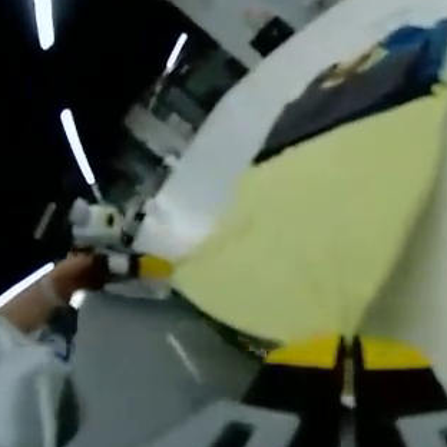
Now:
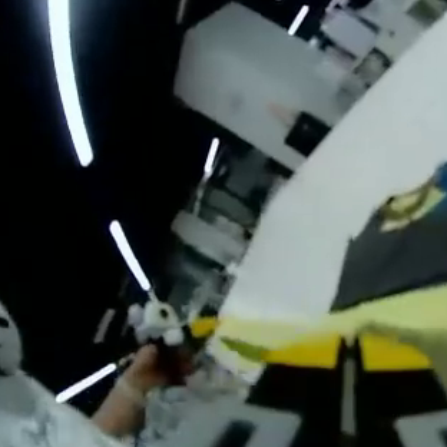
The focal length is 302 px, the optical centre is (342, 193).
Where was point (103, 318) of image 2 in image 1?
[45, 213]
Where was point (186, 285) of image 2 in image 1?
[130, 182]
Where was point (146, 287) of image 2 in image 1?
[91, 181]
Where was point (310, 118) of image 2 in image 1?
[281, 24]
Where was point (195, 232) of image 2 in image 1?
[146, 128]
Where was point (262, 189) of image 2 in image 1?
[219, 92]
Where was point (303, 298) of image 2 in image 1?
[221, 184]
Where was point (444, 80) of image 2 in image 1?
out of view
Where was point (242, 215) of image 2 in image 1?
[195, 116]
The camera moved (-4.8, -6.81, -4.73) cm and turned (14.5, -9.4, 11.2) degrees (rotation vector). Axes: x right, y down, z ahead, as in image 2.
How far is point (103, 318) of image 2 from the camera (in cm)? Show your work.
In image 1: (45, 213)
Lens distortion: too large to triangulate
Depth by eye ≈ 364.6 cm
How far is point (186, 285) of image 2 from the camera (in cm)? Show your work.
In image 1: (130, 182)
Lens distortion: too large to triangulate
Depth by eye ≈ 492.3 cm
